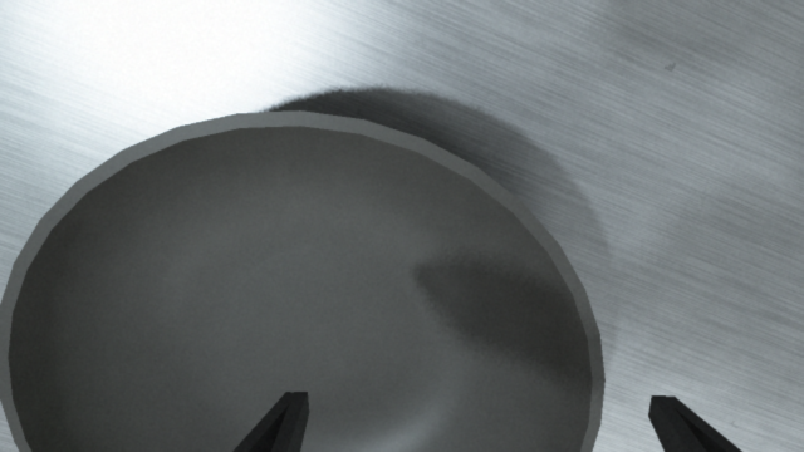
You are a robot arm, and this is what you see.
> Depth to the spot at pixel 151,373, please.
approximately 17.1 centimeters
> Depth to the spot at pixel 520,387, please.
approximately 16.4 centimeters
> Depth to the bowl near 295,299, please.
approximately 17.0 centimeters
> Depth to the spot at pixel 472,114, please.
approximately 15.6 centimeters
